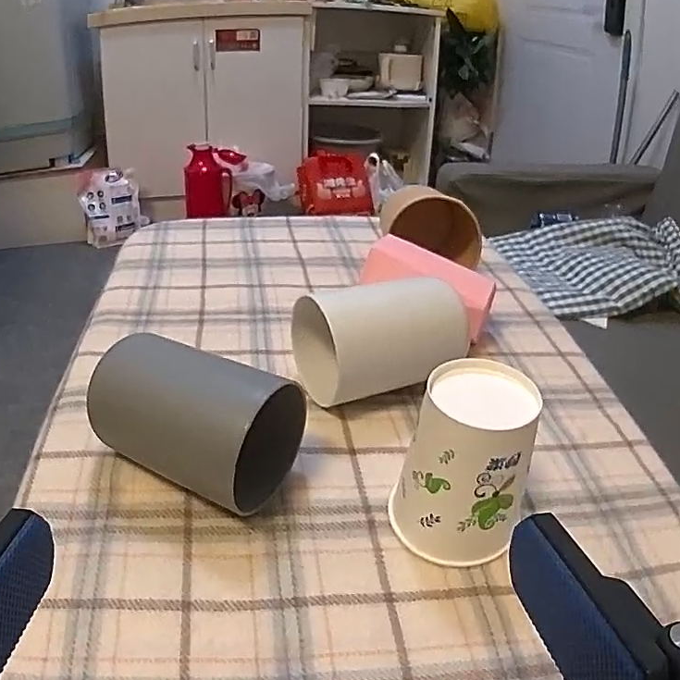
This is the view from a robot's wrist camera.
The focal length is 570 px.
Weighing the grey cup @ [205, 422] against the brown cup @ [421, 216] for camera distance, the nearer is the grey cup.
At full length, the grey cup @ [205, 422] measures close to 12.0 centimetres.
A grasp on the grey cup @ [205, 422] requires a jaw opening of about 6.6 centimetres.
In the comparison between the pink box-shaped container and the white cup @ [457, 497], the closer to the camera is the white cup.
